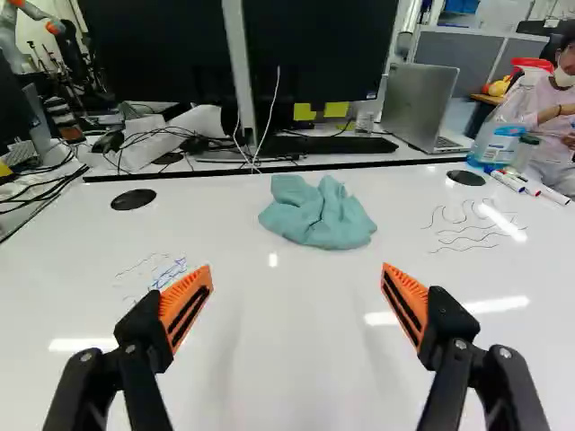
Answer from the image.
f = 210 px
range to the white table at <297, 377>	9 inches
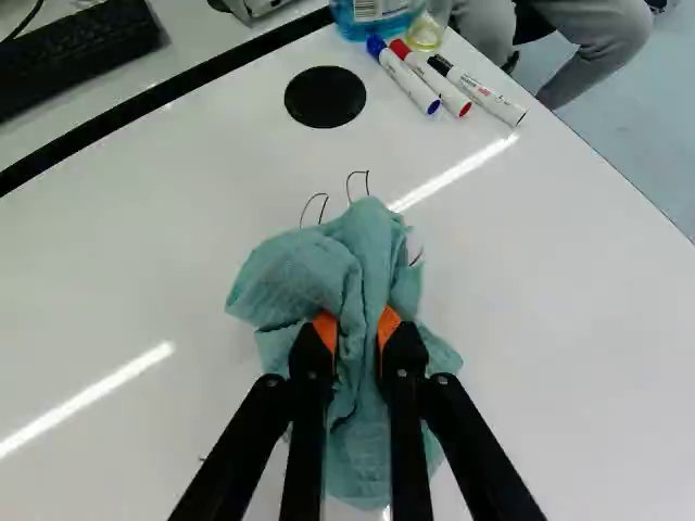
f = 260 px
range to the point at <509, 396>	8 inches
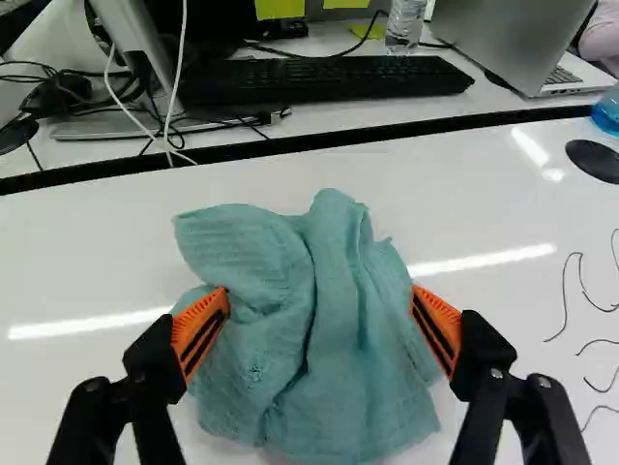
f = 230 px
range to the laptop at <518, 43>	14 inches
